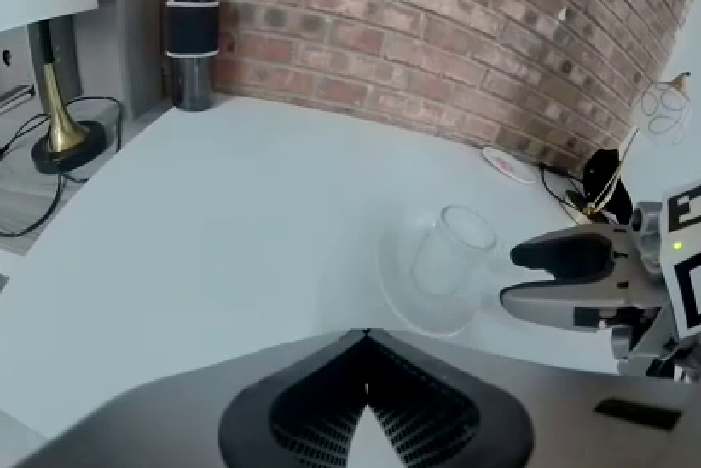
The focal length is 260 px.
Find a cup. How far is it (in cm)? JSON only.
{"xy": [444, 253], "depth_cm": 21.1}
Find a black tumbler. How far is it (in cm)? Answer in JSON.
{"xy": [193, 7], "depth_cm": 29.0}
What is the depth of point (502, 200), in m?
0.457
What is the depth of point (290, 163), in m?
0.361
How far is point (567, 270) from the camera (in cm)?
21.1
